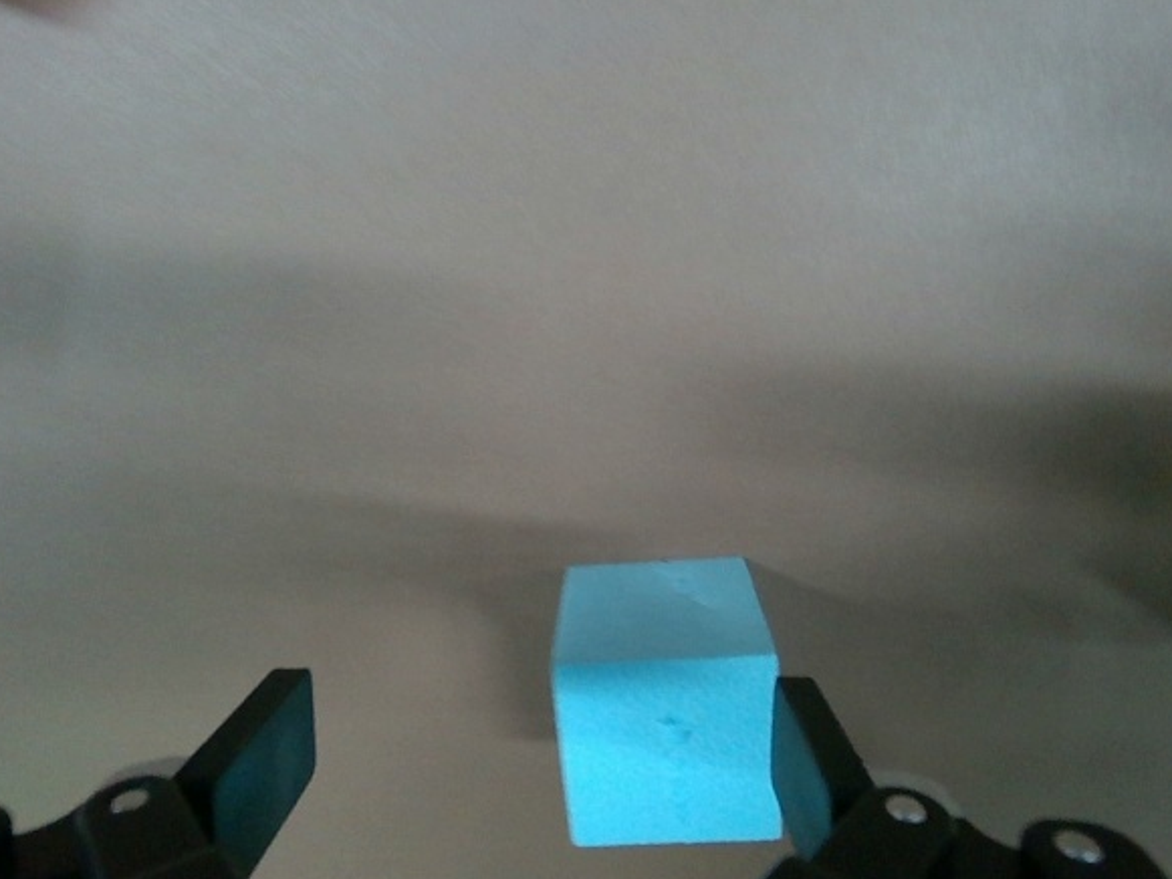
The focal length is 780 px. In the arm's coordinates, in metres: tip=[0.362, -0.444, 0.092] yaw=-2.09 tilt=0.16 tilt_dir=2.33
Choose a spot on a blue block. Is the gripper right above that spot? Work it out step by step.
Blue block: at (664, 664)
Going straight down, the gripper lands at: (575, 537)
Offset right in the image ≈ 0.027 m
Offset up in the image ≈ -0.010 m
Image right, in the arm's axes = (cos(yaw), sin(yaw)) = (cos(-2.09), sin(-2.09)) = (-0.496, -0.868)
Image up, in the arm's axes = (-sin(yaw), cos(yaw)) = (0.868, -0.496)
Move = offset right · image right + offset up · image up = 0.027 · (-0.496, -0.868) + (-0.010) · (0.868, -0.496) = (-0.022, -0.018) m
Target = tip + move = (0.362, -0.444) + (-0.022, -0.018) = (0.340, -0.462) m
Length of the move = √((-0.022)² + (-0.018)²) = 0.028 m
Lined up (within 0.02 m)? 0.028 ≥ 0.02, so no
